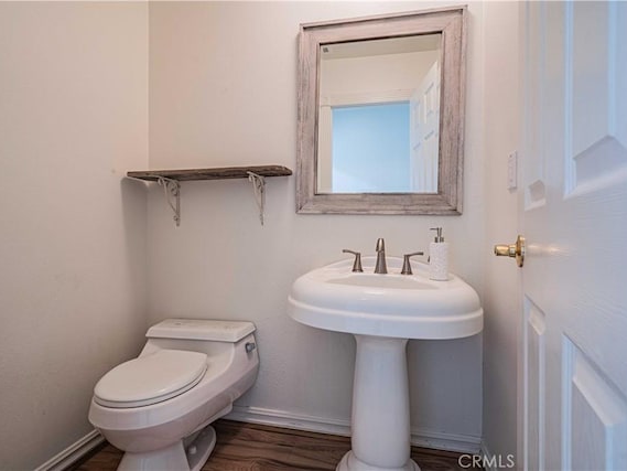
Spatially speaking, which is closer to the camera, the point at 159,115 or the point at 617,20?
the point at 617,20

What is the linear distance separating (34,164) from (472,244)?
167 centimetres

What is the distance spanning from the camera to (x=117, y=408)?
1040 mm

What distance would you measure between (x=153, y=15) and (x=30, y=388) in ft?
5.73

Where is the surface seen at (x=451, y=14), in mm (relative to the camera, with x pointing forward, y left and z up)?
(1383, -566, 904)

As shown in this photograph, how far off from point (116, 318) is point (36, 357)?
0.37m

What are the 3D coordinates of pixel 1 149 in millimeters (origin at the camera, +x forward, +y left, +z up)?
(1079, 998, 275)

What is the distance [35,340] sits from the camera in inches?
46.9

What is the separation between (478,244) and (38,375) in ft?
5.69

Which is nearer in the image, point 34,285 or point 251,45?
point 34,285

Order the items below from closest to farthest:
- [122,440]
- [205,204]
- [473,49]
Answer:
[122,440] → [473,49] → [205,204]

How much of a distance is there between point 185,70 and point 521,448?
193cm

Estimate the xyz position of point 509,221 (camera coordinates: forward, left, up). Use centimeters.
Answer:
(105, -61, 4)

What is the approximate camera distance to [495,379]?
47.5 inches

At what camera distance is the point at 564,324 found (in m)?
0.45

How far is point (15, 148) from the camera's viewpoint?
112 cm

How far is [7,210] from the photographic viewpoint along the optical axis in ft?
3.60

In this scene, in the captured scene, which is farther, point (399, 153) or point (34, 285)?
point (399, 153)

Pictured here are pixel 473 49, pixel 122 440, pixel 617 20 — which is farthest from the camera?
pixel 473 49

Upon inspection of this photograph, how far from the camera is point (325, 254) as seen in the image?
1.53 metres

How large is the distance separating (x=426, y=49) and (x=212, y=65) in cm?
101

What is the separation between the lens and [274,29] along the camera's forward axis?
158cm

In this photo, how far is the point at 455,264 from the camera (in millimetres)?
1405
